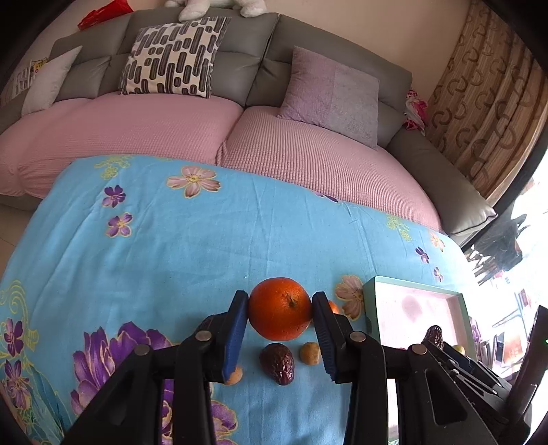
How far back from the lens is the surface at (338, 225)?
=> Looks like 14.4 inches.
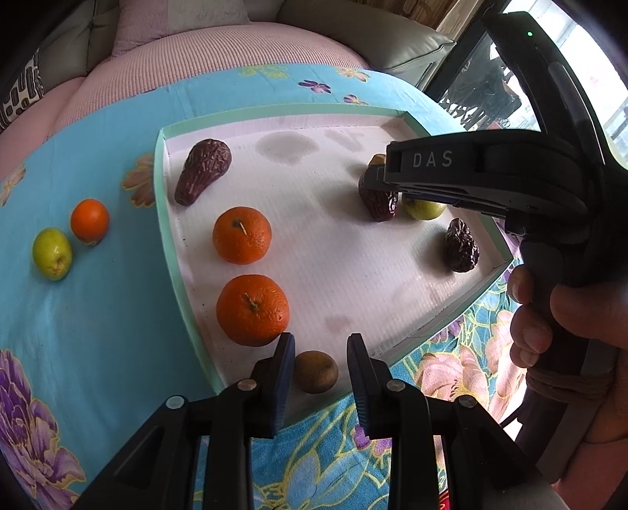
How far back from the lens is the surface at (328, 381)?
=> Looks like 4.6 inches.
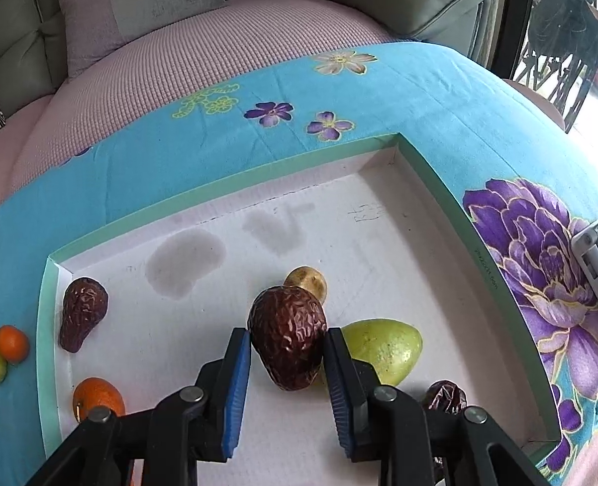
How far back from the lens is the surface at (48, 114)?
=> Looks like 16.9 inches.
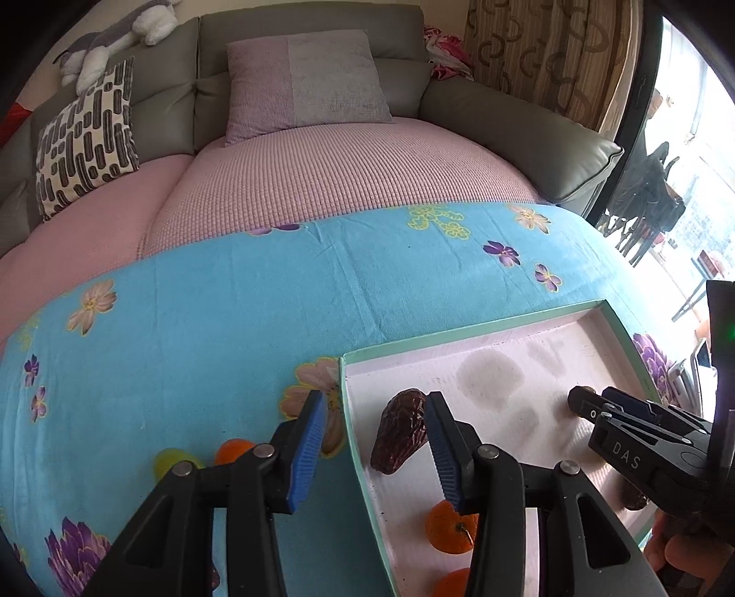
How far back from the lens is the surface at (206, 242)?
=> Looks like 10.8 inches.
